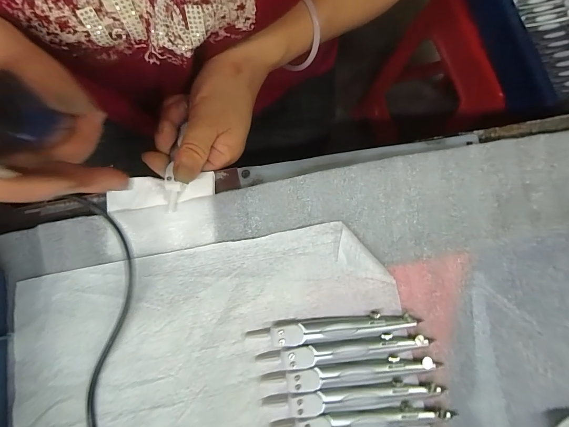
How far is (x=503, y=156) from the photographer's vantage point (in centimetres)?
23.6

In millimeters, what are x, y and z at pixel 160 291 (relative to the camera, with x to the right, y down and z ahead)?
(-95, 59, 225)

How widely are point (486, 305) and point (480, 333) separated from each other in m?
0.021

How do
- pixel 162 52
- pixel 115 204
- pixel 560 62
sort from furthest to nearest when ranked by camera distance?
pixel 560 62 > pixel 115 204 > pixel 162 52

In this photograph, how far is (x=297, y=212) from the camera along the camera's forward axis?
0.717 ft

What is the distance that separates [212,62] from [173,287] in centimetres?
17.3

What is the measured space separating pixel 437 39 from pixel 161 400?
69.6 cm

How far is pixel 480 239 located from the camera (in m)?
0.230

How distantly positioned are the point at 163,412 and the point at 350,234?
18.5 centimetres

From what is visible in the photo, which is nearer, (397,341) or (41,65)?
(41,65)

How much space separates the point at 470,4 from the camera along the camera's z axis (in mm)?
486

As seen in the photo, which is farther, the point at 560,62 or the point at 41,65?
the point at 560,62

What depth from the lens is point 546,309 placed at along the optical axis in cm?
22.5

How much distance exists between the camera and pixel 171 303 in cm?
22.4

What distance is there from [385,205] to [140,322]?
0.204 metres

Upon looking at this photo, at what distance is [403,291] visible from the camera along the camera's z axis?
0.228 meters

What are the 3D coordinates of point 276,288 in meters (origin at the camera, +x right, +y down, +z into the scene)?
(-0.006, 0.057, 0.222)

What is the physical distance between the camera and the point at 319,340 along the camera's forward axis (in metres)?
0.214

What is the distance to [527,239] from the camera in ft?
0.769

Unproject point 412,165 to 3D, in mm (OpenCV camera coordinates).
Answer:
(96, -36, 221)

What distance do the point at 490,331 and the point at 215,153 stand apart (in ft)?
0.837

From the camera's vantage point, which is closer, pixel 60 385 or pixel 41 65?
pixel 41 65

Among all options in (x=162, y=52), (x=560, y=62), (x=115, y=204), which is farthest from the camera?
(x=560, y=62)
